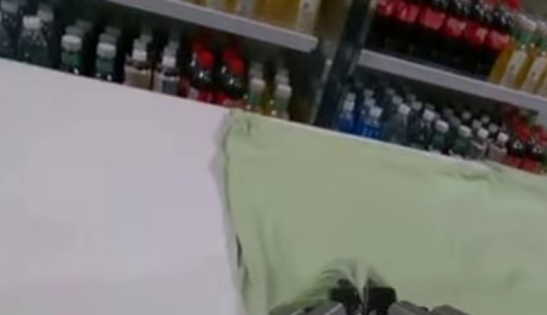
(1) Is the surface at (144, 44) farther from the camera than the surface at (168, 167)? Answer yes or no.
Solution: Yes
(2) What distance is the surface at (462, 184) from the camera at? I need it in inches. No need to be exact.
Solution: Approximately 19 in
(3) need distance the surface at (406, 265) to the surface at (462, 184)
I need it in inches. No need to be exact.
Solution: Approximately 8 in
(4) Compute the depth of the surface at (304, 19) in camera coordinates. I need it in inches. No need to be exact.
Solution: Approximately 46 in
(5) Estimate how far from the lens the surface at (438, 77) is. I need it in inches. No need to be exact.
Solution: Approximately 49 in
